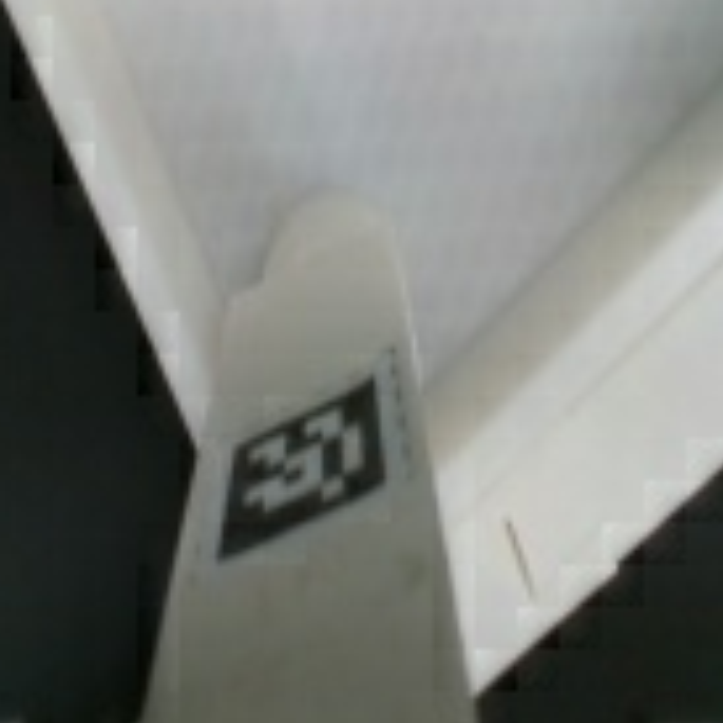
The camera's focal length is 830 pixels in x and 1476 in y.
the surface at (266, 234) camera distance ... 18 cm
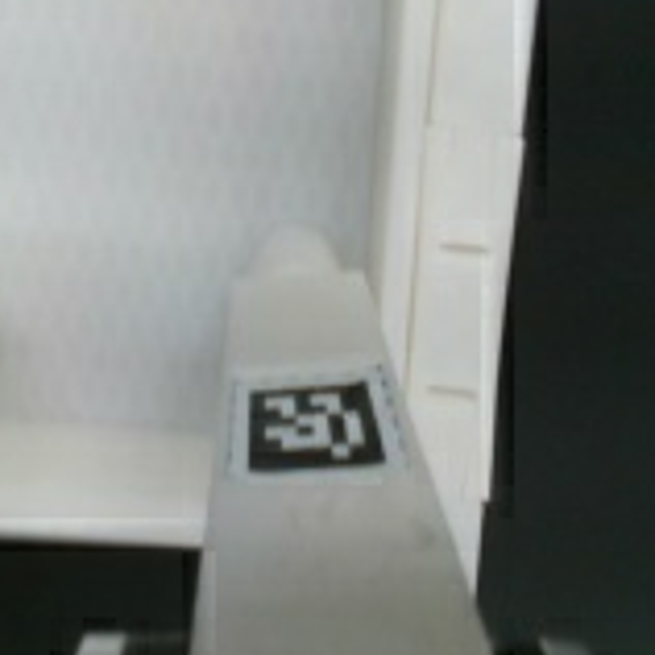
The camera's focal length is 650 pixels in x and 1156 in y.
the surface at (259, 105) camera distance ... 17 cm
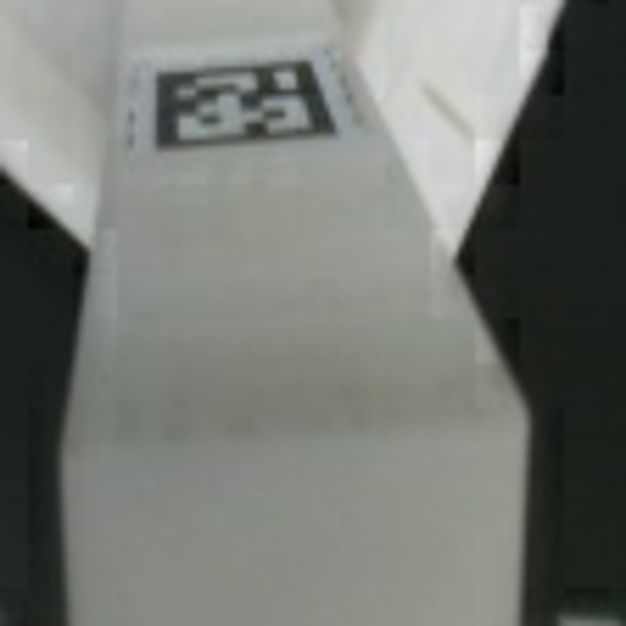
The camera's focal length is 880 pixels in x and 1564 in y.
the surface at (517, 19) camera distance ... 16 cm
